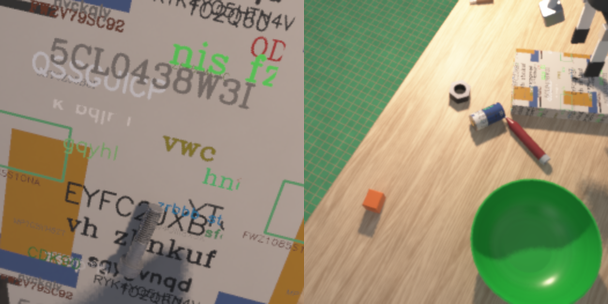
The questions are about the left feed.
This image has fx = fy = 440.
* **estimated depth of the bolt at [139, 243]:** 0.163 m
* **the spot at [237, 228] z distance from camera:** 0.165 m
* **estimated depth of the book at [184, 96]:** 0.152 m
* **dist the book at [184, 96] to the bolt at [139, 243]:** 0.056 m
